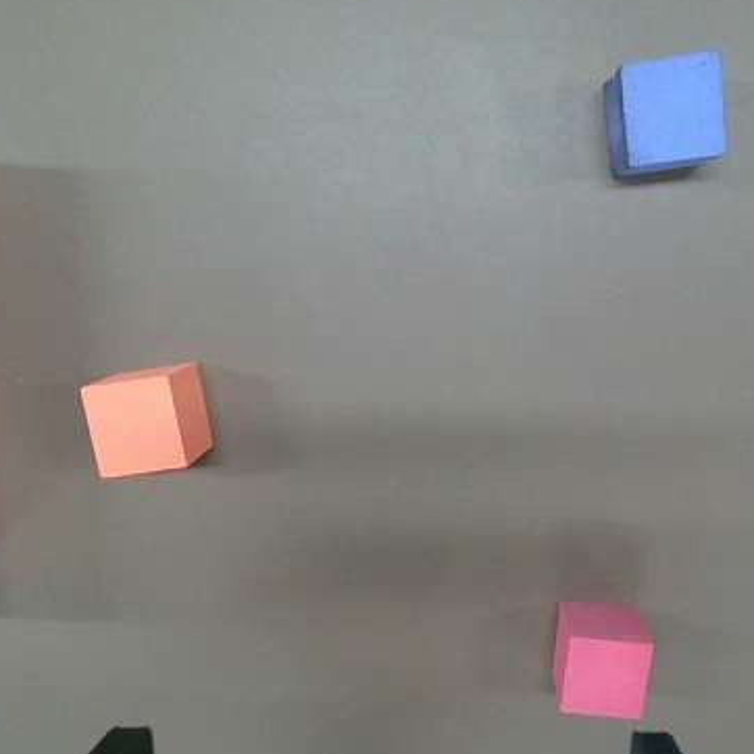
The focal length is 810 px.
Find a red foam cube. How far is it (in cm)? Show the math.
Location: (602, 642)
Edge pixels: (598, 715), (608, 605)
Apparent span = sqrt((608 - 598)^2 + (715 - 605)^2) = 110 px
Actual span ≈ 7.9 cm
Depth = focal length * actual span / apparent span = 810 * 7.9 / 110 = 58.2 cm
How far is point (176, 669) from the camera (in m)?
0.635
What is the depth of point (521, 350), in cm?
56.7
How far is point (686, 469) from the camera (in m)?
0.586
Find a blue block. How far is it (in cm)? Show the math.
Location: (663, 103)
Edge pixels: (659, 60), (673, 169)
Apparent span = sqrt((673 - 659)^2 + (169 - 60)^2) = 110 px
Actual span ≈ 6.2 cm
Depth = focal length * actual span / apparent span = 810 * 6.2 / 110 = 45.7 cm
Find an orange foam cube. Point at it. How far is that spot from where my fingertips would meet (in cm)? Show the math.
Where the fingertips would meet: pixel (395, 749), depth ≈ 16.4 cm
Orange foam cube: pixel (151, 425), depth ≈ 52.0 cm
Forward = object depth - fingertip depth = 52.0 - 16.4 = 35.6 cm
Right of the fingertips ≈ -18.0 cm
Down from the fingertips ≈ -7.4 cm
Distance = sqrt(forward^2 + right^2 + down^2) = sqrt(35.6^2 + (-18.0)^2 + (-7.4)^2) = 40.6 cm
